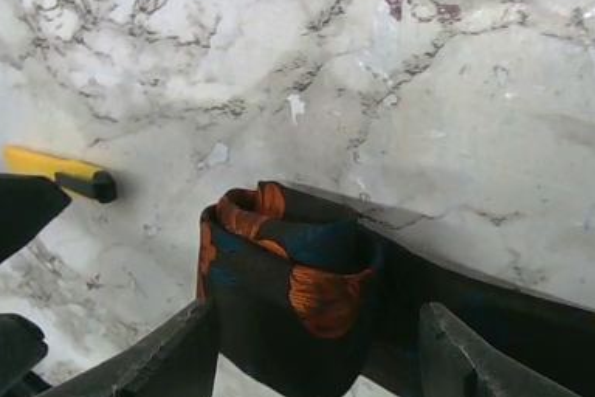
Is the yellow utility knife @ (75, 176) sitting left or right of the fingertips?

left

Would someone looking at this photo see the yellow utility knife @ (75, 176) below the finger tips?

no

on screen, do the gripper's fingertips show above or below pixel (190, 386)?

above

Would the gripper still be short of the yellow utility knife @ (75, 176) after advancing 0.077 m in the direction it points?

yes

